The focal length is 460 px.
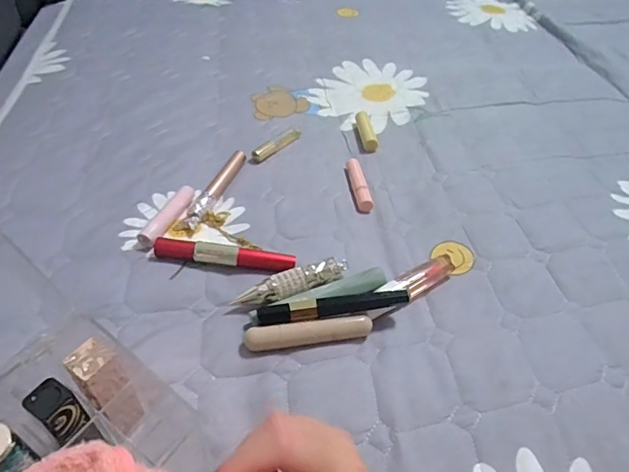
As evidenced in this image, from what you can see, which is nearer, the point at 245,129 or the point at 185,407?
the point at 185,407

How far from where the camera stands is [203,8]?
833 millimetres

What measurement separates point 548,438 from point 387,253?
20.7cm

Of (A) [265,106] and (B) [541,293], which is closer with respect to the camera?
(B) [541,293]

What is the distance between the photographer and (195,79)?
648 mm

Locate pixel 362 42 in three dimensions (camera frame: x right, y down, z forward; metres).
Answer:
(0.082, -0.333, 0.796)

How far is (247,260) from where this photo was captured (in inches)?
16.67

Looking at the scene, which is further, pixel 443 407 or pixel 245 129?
pixel 245 129

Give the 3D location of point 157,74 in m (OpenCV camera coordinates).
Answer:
(-0.218, -0.223, 0.641)

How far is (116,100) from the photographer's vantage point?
0.597 metres

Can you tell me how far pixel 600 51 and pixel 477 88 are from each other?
0.291 metres

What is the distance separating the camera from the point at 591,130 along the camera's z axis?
0.643 m

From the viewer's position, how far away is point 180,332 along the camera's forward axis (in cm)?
37.8

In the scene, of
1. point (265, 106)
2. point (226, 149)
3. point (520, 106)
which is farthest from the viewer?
point (520, 106)

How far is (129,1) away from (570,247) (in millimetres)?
815

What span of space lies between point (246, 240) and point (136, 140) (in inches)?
8.30

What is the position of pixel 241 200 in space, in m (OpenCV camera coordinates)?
(-0.079, -0.039, 0.501)

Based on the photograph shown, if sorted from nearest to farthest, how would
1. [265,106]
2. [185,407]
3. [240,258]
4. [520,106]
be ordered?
[185,407] < [240,258] < [265,106] < [520,106]

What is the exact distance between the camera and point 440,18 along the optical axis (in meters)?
0.878

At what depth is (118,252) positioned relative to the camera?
16.92 inches

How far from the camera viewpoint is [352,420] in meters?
0.337

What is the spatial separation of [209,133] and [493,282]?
373 millimetres

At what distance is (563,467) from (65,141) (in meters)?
0.576
